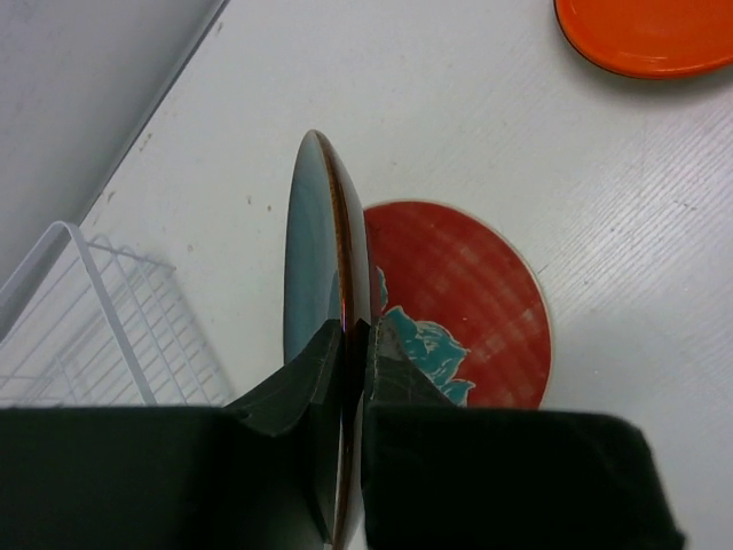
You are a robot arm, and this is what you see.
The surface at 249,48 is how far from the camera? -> 45.1 centimeters
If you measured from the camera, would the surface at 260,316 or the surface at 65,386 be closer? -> the surface at 260,316
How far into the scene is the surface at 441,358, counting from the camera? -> 33.5 centimeters
